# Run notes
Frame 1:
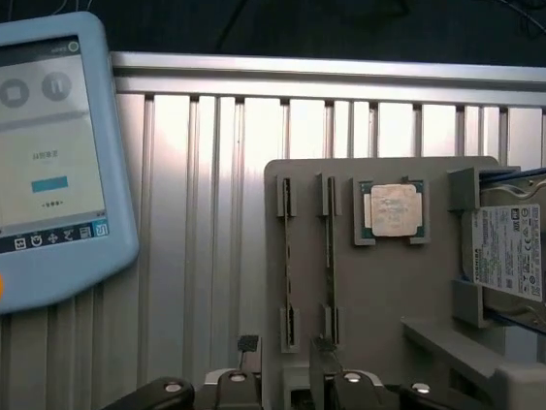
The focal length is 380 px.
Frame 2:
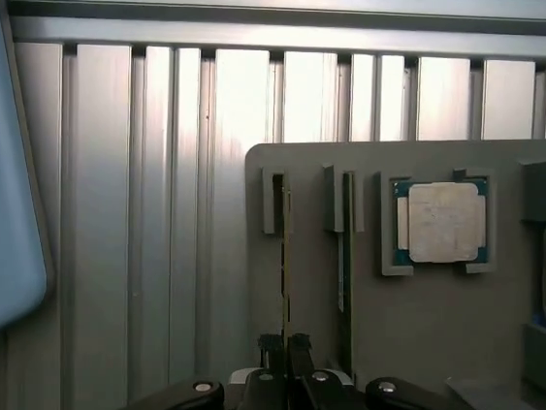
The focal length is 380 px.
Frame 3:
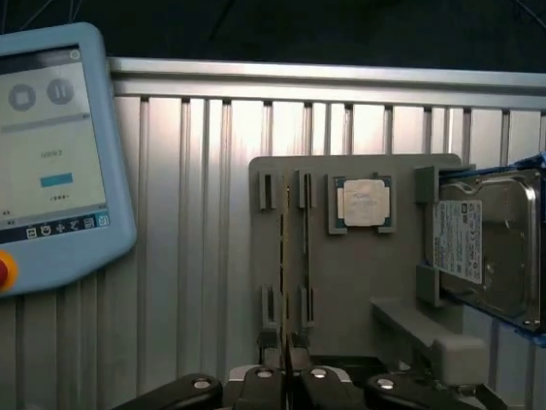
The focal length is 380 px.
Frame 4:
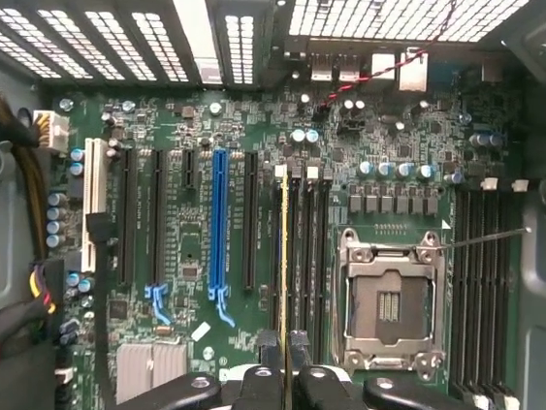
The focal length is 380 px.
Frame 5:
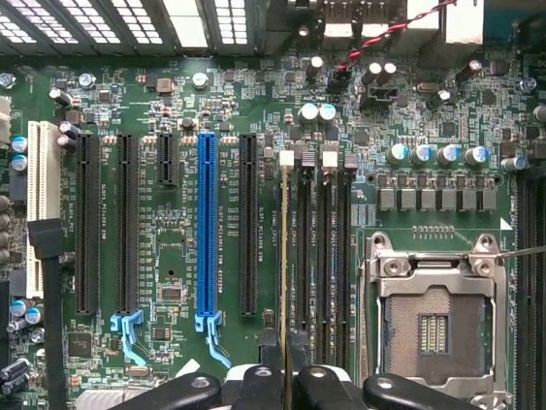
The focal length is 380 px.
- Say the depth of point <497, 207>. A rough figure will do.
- about 20 cm
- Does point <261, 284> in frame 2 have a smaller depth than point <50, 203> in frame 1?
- yep
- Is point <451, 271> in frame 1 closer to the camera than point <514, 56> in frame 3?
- yep
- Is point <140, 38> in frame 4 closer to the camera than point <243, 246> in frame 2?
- yep
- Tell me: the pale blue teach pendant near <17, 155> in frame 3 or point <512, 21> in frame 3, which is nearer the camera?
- the pale blue teach pendant near <17, 155> in frame 3
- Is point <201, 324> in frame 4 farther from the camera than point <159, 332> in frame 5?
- yep
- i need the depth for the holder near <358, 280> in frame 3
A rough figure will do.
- about 37 cm
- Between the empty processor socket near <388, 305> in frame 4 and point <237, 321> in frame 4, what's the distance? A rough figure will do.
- about 10 cm
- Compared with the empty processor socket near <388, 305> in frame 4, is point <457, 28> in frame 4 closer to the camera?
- yep
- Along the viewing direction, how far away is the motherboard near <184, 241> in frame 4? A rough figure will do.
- about 26 cm
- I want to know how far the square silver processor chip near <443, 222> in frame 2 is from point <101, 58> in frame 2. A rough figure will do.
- about 21 cm
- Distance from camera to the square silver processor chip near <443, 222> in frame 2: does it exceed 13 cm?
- yep
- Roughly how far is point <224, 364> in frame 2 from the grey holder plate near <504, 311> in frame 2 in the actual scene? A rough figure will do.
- about 17 cm
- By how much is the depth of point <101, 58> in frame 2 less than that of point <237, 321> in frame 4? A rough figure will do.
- 4 cm
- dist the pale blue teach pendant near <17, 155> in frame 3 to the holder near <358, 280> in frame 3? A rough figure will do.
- about 33 cm
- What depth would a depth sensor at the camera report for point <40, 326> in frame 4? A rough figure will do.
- about 22 cm
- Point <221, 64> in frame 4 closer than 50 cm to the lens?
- yep
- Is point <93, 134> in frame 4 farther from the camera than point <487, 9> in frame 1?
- nope
